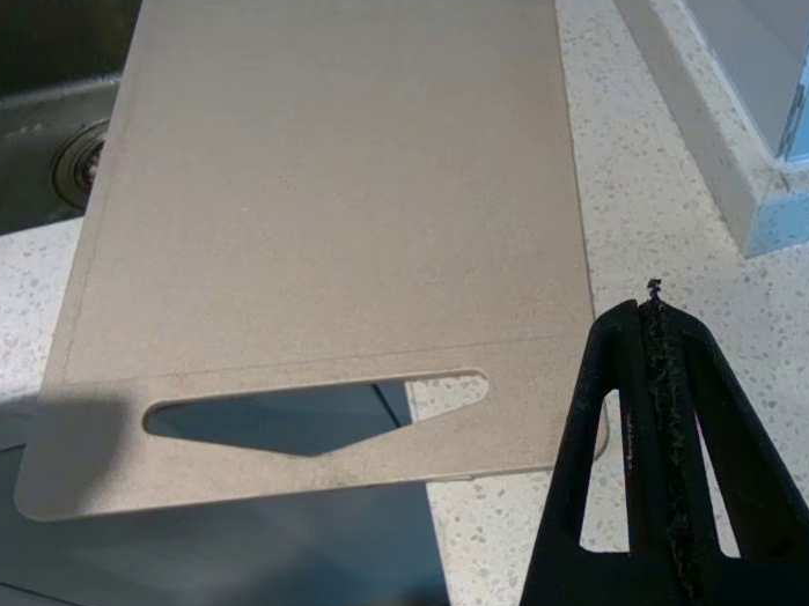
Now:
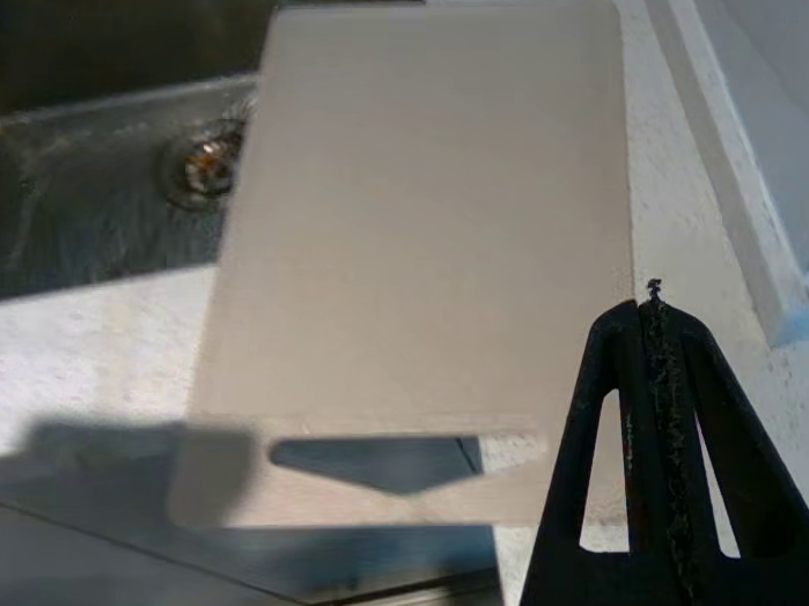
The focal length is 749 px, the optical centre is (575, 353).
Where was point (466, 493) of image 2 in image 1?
[391, 449]
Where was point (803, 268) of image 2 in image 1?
[775, 153]
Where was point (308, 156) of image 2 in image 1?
[195, 95]
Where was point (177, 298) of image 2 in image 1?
[35, 258]
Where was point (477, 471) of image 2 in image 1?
[403, 423]
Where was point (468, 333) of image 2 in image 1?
[386, 268]
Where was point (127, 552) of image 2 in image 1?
[23, 596]
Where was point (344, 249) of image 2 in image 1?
[237, 188]
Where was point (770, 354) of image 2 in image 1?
[745, 264]
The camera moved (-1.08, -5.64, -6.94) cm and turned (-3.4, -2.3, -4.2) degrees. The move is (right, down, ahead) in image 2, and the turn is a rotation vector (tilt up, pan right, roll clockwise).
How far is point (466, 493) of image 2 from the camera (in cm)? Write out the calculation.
Same point in image 1: (391, 449)
Lens distortion: small
With the camera's turn undone = (391, 449) rotated by (3.4, 2.3, 4.2) degrees = (419, 391)
Disparity in y = 391 − 493 = -102 px
Pixels from centre = 391 − 353 = 38 px
Depth = (focal length × move down − pixels from centre × move ahead) ÷ disparity = (749 × (-5.64) − 38 × (-6.94)) ÷ (-102) = (-4224.36 − (-263.72)) ÷ (-102) = -3960.64 ÷ (-102) = 38.8 cm
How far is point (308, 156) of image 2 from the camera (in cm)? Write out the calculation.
Same point in image 1: (195, 95)
Lens distortion: small
With the camera's turn undone = (195, 95) rotated by (3.4, 2.3, 4.2) degrees = (245, 23)
Disparity in y = 23 − 156 = -133 px
Pixels from centre = 23 − 353 = -330 px
Depth = (focal length × move down − pixels from centre × move ahead) ÷ disparity = (749 × (-5.64) − (-330) × (-6.94)) ÷ (-133) = (-4224.36 − 2290.2) ÷ (-133) = -6514.56 ÷ (-133) = 49.0 cm
